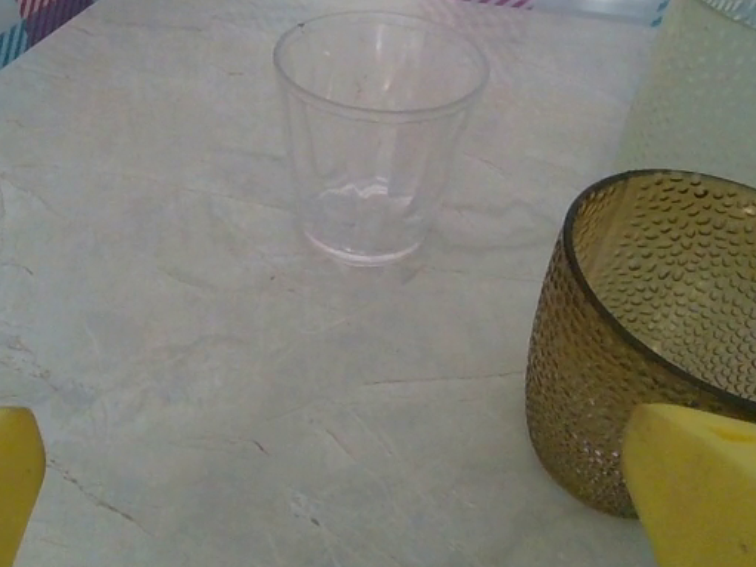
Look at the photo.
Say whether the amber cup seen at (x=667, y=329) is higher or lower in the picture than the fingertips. higher
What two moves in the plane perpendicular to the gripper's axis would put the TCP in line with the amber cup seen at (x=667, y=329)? right: 104 mm and down: 34 mm
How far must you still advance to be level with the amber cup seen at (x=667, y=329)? approx. 75 mm
